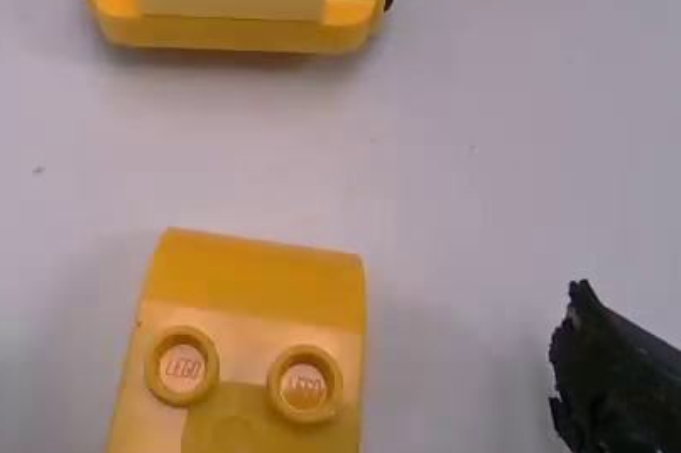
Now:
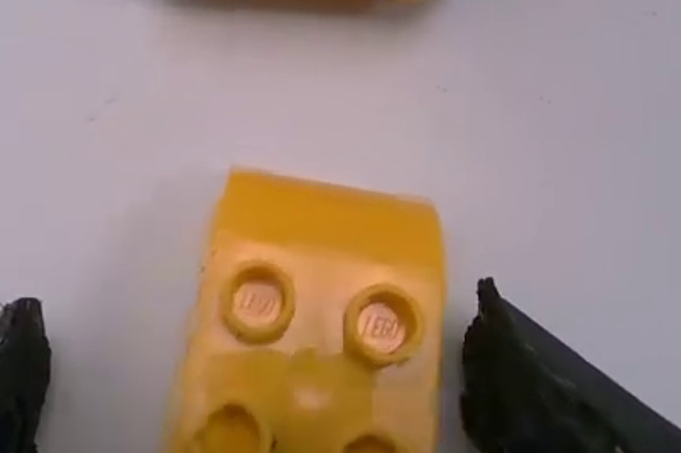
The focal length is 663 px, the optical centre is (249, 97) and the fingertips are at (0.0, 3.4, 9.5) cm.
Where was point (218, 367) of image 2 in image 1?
[142, 435]
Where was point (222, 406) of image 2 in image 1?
out of view
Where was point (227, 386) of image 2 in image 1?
out of view
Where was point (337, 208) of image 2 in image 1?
[260, 271]
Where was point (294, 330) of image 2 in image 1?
[218, 394]
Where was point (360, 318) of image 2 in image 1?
[283, 379]
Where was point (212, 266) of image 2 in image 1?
[139, 332]
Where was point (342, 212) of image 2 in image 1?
[265, 274]
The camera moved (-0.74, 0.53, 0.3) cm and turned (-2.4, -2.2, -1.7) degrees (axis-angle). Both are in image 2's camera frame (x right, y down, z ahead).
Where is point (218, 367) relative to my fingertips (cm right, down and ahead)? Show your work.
Same point in image 1: (142, 435)
Lens distortion: small
Corrected for the turn = (142, 435) rotated by (2.4, 2.2, 1.7) degrees = (161, 396)
Parallax in x = 161 − 218 = -57 px
Pixels from centre = 161 − 249 = -88 px
Depth = (focal length × move right − pixels from centre × move ahead) ÷ parallax = (663 × (-0.74) − (-88) × 0.3) ÷ (-57) = (-490.62 − (-26.4)) ÷ (-57) = -464.22 ÷ (-57) = 8.1 cm
Right of the camera = (x − centre x) × depth ÷ focal length = (218 − 249) × 8.1 ÷ 663 = -0.4 cm
Down from the camera = (y − centre y) × depth ÷ focal length = (367 − 97) × 8.1 ÷ 663 = 3.3 cm
From the fingertips = (right, down, depth) − fingertips = (-0.4, 3.3, 8.1) − (0.0, 3.4, 9.5) = (-0.4, -0.1, -1.4) cm
Between the fingers? yes
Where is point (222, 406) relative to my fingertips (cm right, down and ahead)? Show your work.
Same point in image 1: out of view, so can't triangulate
Estimated depth ≈ 7.7 cm
Right of the camera = (x − centre x) × depth ÷ focal length = (222 − 249) × 7.7 ÷ 663 = -0.3 cm
Down from the camera = (y − centre y) × depth ÷ focal length = (406 − 97) × 7.7 ÷ 663 = 3.6 cm
From the fingertips = (right, down, depth) − fingertips = (-0.3, 3.6, 7.7) − (0.0, 3.4, 9.5) = (-0.3, 0.2, -1.8) cm
Between the fingers? yes
